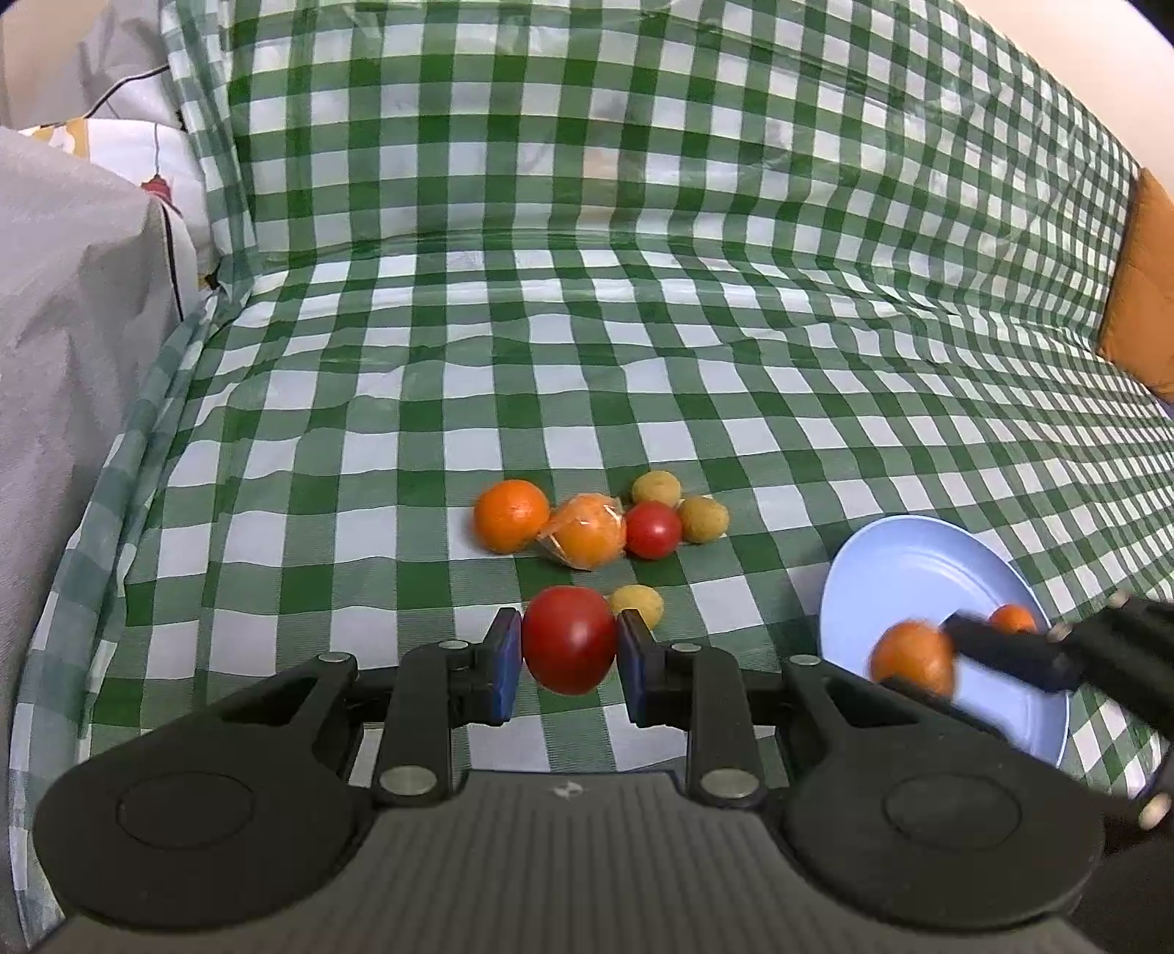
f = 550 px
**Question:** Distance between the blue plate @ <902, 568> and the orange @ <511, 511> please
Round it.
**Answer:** 0.24 m

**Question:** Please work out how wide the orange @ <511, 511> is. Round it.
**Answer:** 0.04 m

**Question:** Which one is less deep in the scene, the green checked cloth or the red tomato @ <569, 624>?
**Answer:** The red tomato

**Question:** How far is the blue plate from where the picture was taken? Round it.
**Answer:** 0.29 m

